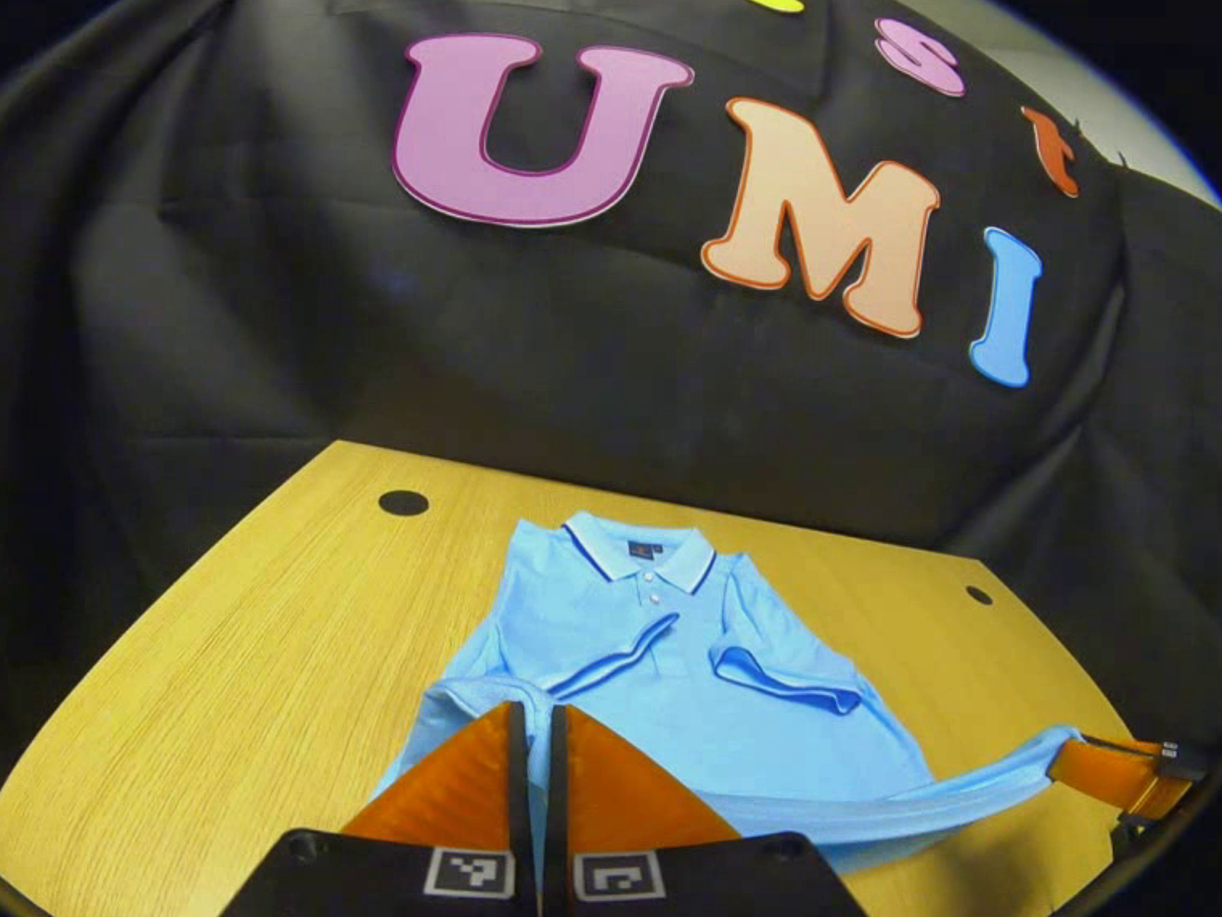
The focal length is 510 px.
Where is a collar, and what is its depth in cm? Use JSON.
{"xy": [602, 536], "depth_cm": 50.3}
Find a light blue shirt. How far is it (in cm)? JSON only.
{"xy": [637, 628], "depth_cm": 39.6}
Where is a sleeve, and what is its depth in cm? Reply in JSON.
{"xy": [774, 657], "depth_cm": 37.7}
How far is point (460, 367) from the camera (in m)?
0.559
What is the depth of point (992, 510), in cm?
63.7
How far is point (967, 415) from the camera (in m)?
0.557
